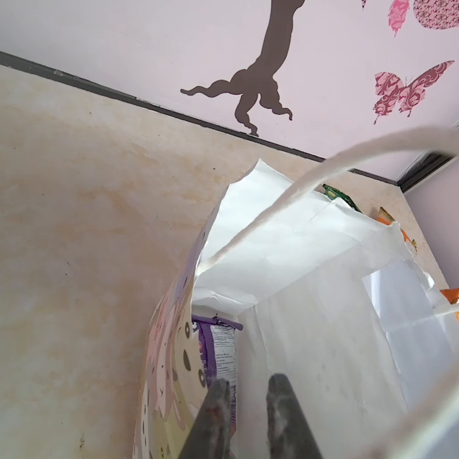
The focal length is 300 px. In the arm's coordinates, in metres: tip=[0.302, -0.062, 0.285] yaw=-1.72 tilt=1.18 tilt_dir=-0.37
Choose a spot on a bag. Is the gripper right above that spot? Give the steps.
Bag: at (331, 297)
Going straight down, the gripper lands at: (108, 451)
Gap right in the image ≈ 0.127 m
Gap up in the image ≈ 0.096 m
Image right, in the arm's axes = (cos(yaw), sin(yaw)) = (cos(-1.72), sin(-1.72)) = (-0.149, -0.989)
Image up, in the arm's axes = (-sin(yaw), cos(yaw)) = (0.989, -0.149)
Move = gap right * image right + gap up * image up = 0.127 * (-0.149, -0.989) + 0.096 * (0.989, -0.149) = (0.076, -0.140) m
Target = tip + move = (0.302, -0.062) + (0.076, -0.140) = (0.378, -0.202) m
Length of the move = sqrt(0.076^2 + (-0.140)^2) = 0.159 m
Lined up (within 0.02 m)? 0.159 >= 0.02, so no
